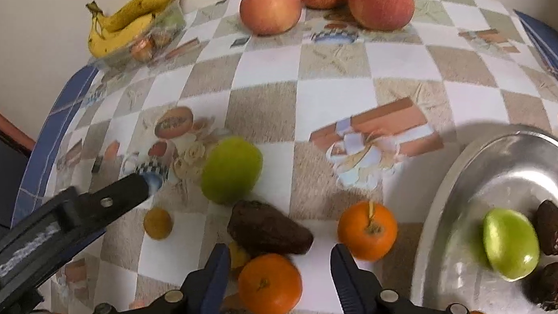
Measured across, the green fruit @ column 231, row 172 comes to 4 centimetres.
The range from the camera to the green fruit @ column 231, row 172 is 16 centimetres.
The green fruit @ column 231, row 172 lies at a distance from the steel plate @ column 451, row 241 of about 16 centimetres.
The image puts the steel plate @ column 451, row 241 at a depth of 13 centimetres.
